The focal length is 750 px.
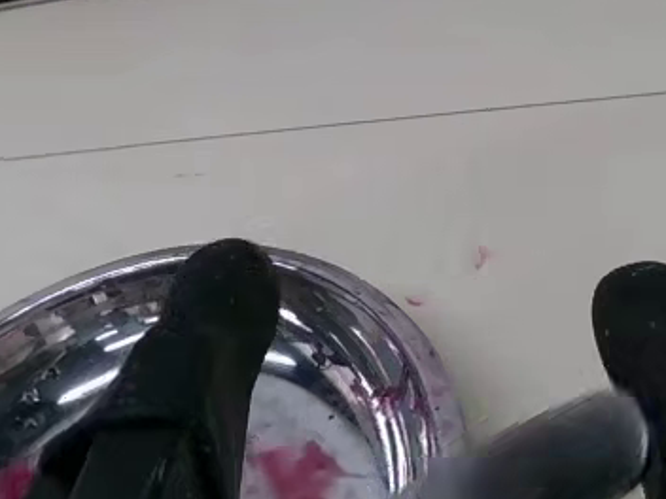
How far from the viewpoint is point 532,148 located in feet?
0.780

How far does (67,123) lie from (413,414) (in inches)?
9.19

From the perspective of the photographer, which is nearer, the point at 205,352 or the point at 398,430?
the point at 205,352

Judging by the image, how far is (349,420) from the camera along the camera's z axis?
0.539 ft

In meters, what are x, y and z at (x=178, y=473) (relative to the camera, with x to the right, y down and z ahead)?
(-0.014, 0.020, 0.067)

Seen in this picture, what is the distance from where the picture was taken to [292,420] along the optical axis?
17.3cm

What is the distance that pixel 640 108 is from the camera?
9.48 inches

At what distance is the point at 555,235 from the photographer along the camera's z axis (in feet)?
0.671

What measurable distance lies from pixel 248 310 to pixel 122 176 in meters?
0.199

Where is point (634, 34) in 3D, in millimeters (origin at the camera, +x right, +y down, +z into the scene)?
(113, -80, 274)

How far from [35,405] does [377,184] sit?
0.392 ft

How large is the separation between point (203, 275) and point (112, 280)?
0.362ft

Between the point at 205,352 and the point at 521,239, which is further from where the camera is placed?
the point at 521,239

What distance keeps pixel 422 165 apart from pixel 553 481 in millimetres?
180

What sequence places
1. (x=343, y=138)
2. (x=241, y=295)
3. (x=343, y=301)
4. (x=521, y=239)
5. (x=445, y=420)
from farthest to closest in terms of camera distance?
(x=343, y=138)
(x=521, y=239)
(x=343, y=301)
(x=445, y=420)
(x=241, y=295)

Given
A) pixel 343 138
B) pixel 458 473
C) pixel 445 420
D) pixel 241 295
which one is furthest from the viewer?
pixel 343 138

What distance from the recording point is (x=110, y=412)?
7.0cm

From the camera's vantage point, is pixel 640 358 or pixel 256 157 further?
pixel 256 157

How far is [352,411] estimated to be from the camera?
0.163 meters

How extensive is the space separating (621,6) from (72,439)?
28.6cm

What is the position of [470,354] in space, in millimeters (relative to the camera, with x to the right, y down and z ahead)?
(33, 26, 180)

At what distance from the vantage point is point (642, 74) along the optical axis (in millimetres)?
254

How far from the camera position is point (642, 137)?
23.0cm
